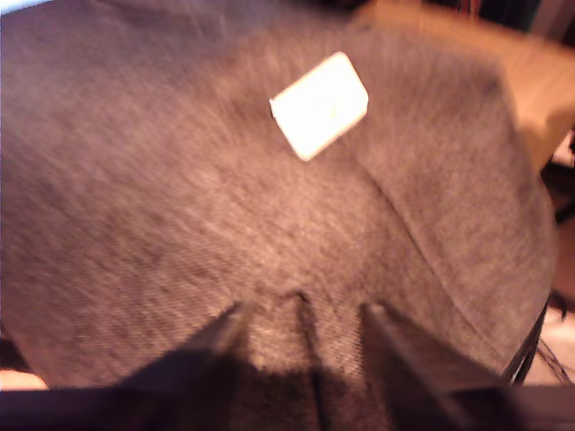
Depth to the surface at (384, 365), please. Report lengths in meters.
Around 0.112 m

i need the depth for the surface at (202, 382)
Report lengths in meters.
Around 0.090 m

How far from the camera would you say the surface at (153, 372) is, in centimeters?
Around 8.7 cm

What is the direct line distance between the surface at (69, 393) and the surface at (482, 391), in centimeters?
Around 6.3 cm

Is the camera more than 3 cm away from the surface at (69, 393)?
Yes

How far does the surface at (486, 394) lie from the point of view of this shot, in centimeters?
Around 6.4 cm

